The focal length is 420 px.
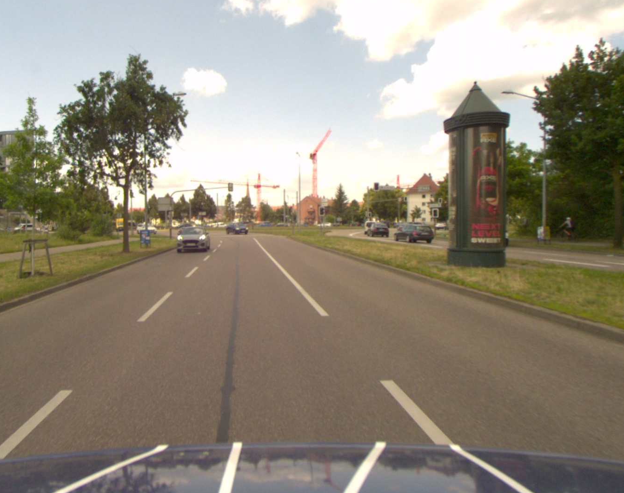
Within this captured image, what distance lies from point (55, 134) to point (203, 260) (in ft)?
31.1

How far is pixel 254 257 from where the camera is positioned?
20.5m

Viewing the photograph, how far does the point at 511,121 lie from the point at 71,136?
17.0m

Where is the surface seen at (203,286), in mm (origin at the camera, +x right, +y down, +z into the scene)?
(-3100, 1100, 11387)

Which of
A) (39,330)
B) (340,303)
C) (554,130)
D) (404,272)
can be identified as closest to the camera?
(39,330)

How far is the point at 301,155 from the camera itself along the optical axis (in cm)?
5116

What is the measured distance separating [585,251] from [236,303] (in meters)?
23.2

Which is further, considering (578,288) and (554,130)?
(554,130)

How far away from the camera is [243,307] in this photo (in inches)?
336

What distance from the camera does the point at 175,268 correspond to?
16042mm

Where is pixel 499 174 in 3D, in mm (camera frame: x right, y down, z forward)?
(4985, -2026, 12841)

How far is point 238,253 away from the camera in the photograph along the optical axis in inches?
903

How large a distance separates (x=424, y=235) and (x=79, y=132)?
24.4 meters

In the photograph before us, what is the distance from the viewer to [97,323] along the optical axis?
7.07m

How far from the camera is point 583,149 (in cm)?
2431

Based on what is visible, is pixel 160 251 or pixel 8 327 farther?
pixel 160 251

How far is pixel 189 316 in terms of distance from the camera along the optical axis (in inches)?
299

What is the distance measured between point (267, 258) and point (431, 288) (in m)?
10.6

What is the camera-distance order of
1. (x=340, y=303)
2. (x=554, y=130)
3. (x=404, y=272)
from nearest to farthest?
1. (x=340, y=303)
2. (x=404, y=272)
3. (x=554, y=130)

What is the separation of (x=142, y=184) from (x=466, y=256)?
18.7 metres

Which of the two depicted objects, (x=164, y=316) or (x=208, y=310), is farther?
(x=208, y=310)

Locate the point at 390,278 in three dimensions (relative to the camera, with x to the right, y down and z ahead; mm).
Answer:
(2015, 883, 12453)

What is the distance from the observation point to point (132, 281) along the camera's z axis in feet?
40.7
